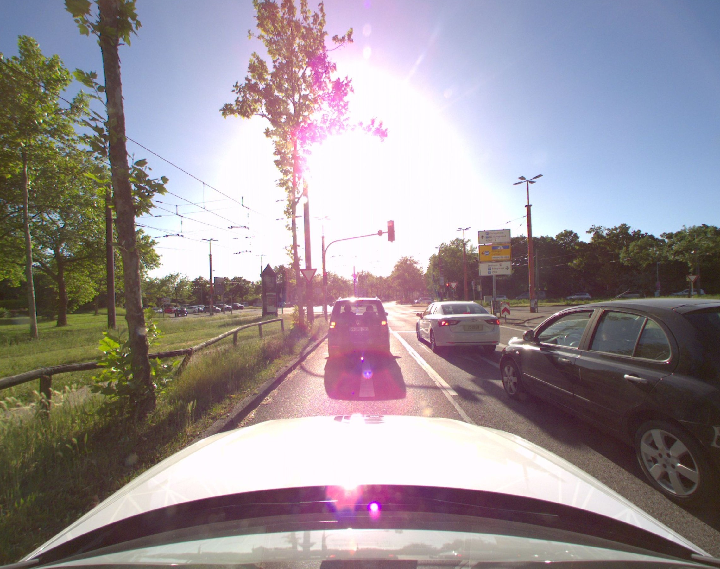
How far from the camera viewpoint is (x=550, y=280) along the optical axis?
6202cm

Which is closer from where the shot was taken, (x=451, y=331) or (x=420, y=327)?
(x=451, y=331)

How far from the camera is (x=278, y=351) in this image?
811 centimetres

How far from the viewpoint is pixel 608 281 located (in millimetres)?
58971

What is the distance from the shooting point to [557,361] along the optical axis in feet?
11.9

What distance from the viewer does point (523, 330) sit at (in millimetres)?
4203

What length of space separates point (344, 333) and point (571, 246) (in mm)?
71807

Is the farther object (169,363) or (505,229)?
(505,229)

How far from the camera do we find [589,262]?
62503mm

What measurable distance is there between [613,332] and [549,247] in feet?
221

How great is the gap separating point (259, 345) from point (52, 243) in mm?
25559

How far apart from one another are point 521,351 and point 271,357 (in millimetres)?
5291

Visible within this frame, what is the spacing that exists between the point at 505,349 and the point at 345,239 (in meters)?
13.9

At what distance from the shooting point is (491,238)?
884 inches

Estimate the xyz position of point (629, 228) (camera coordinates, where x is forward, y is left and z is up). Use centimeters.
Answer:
(6201, -5304, 1082)

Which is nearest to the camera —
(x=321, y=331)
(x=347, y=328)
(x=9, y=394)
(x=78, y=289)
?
(x=9, y=394)

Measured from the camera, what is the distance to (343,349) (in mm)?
8495

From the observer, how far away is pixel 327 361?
25.8ft

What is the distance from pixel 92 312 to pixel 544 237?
8417cm

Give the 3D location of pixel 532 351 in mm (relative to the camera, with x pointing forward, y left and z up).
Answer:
(4154, -2320, -906)

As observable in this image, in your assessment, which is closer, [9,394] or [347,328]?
[9,394]

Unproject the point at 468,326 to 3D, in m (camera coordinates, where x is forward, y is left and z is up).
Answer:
(8.22, -2.89, -1.12)

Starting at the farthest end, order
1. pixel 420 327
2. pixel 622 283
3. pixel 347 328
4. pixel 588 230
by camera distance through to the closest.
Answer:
1. pixel 588 230
2. pixel 622 283
3. pixel 420 327
4. pixel 347 328
